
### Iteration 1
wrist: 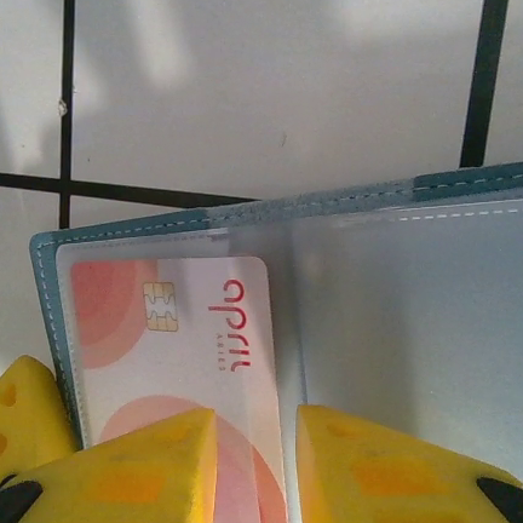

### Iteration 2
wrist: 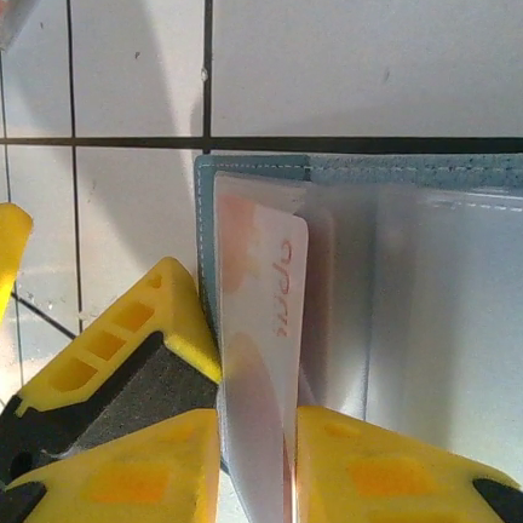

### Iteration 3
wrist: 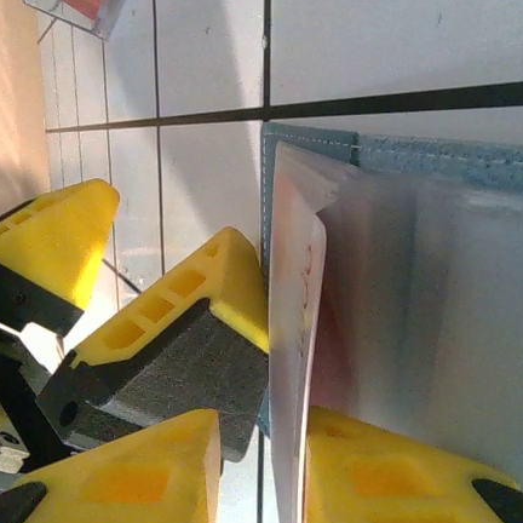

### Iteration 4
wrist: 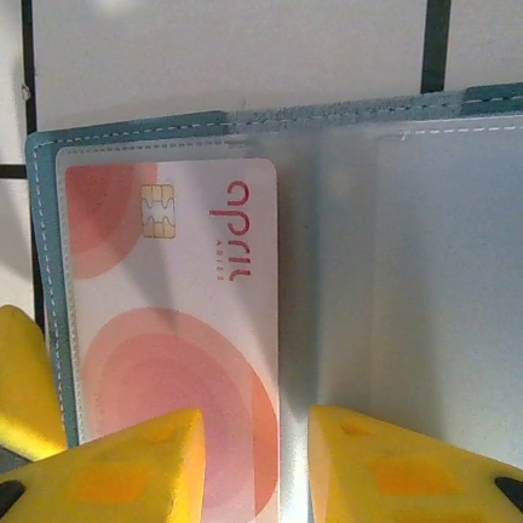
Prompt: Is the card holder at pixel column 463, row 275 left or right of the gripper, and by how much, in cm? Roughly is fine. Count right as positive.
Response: 3

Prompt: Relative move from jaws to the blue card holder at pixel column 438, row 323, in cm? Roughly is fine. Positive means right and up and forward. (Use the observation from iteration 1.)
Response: [3, 2, 0]

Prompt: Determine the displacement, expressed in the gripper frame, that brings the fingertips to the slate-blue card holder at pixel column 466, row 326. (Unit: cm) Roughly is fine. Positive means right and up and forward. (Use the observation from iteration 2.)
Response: [4, 2, 1]

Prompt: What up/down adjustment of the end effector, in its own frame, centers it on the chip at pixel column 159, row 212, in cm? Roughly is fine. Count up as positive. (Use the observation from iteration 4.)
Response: 4

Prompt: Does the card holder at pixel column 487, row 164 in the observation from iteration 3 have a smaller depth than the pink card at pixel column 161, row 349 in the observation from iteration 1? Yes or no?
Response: yes

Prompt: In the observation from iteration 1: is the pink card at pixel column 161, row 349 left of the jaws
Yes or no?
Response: yes

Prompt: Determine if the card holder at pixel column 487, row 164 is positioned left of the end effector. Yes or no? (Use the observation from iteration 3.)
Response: no

